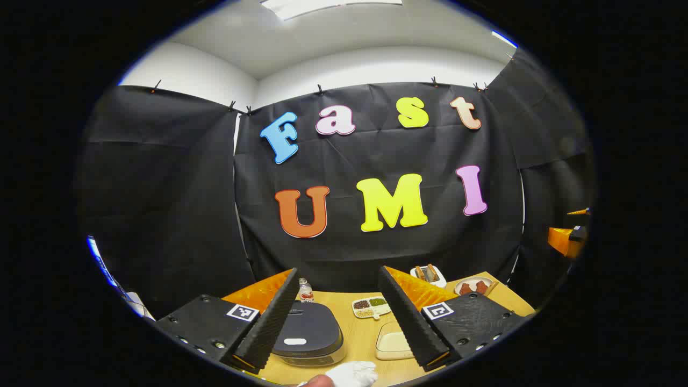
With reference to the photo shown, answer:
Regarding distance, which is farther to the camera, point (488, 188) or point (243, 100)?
point (243, 100)

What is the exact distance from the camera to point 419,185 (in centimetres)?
78.5

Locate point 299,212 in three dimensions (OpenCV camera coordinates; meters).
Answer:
(-0.232, 0.108, 0.881)

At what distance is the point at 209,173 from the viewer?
740 mm

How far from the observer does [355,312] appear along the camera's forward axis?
0.498 m

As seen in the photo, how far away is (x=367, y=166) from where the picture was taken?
843 mm

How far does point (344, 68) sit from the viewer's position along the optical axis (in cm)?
107.8

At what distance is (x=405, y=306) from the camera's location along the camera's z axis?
0.241 ft

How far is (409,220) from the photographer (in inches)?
30.35

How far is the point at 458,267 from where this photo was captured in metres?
0.711

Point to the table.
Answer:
[360,333]

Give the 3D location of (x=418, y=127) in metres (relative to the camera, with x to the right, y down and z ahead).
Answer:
(0.404, -0.410, 0.791)

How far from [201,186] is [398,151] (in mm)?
1061

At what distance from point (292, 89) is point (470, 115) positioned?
1.490 meters

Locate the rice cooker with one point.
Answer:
[309, 333]

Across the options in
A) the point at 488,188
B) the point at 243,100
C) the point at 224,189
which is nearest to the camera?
the point at 488,188

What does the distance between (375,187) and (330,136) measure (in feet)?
1.354

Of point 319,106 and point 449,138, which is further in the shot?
point 319,106

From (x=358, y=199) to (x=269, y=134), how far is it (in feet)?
2.300
